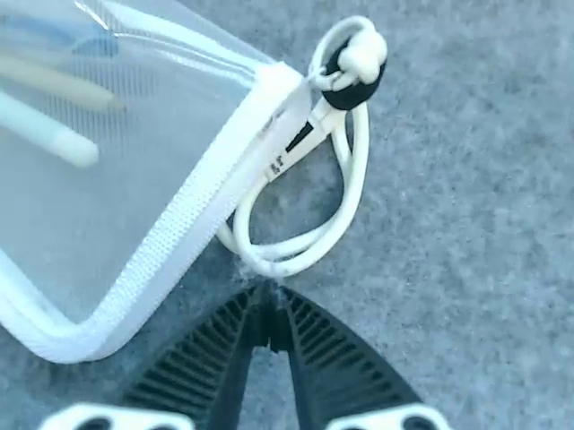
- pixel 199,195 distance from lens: 4.7in
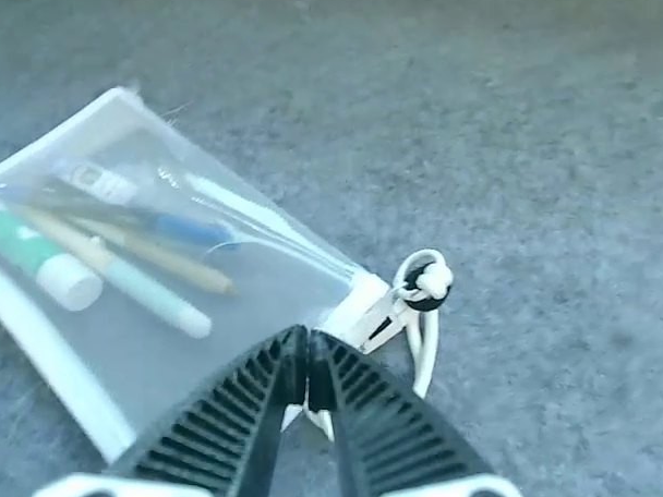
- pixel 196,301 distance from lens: 9.6in
